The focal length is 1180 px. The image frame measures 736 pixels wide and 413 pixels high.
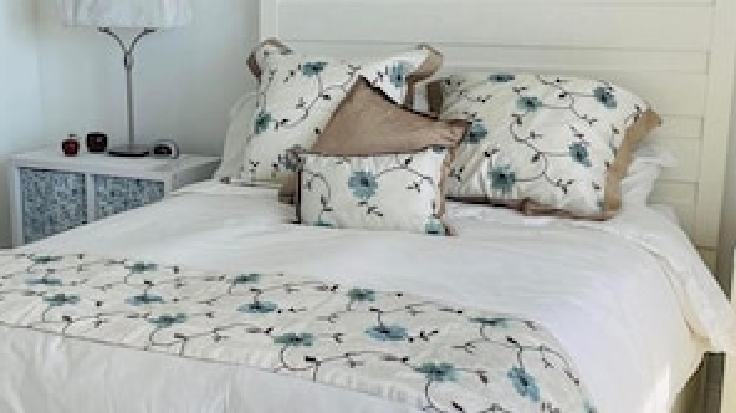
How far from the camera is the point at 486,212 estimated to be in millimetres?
3050

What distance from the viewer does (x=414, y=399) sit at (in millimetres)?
1822

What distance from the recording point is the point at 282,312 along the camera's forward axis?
2.15 meters

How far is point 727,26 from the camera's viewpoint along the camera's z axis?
3255mm

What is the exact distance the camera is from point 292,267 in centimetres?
245

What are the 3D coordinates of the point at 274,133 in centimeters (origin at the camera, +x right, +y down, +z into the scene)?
(-26, -21, 330)

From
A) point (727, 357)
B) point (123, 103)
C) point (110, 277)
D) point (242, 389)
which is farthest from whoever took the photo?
point (123, 103)

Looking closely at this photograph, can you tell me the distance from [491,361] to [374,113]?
3.98 ft

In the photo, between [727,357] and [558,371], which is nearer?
[558,371]

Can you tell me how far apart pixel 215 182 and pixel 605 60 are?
3.79ft

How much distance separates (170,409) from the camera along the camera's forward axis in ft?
6.22

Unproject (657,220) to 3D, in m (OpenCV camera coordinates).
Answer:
(0.72, 0.04, 3.06)

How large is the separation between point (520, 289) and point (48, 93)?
2528mm

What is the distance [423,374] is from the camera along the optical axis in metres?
1.89

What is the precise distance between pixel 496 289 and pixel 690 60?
4.11 ft

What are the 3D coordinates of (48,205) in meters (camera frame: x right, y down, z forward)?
(-1.10, -0.01, 3.98)

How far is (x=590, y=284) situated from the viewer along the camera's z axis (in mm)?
2475

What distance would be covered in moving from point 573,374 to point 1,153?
8.84 ft

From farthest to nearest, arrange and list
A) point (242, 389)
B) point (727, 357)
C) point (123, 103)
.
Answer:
point (123, 103) → point (727, 357) → point (242, 389)

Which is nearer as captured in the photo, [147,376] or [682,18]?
[147,376]

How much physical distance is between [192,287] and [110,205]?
1647mm

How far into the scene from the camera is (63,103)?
170 inches

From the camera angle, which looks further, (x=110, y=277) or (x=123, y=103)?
(x=123, y=103)
